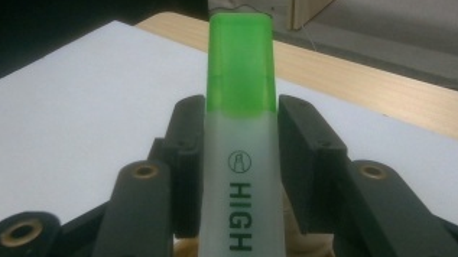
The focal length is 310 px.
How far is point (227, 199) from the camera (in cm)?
7.7
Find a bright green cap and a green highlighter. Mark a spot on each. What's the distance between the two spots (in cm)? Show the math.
Bright green cap: pixel (240, 62), depth ≈ 9.2 cm
Green highlighter: pixel (242, 217), depth ≈ 7.5 cm
Difference across the image ≈ 3.9 cm
Depth difference = 9.2 − 7.5 = 1.7 cm
Distance = √(difference across the image² + depth difference²) = √(3.9² + 1.7²) = 4.3 cm
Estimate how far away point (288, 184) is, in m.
0.09
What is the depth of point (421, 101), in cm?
31.8
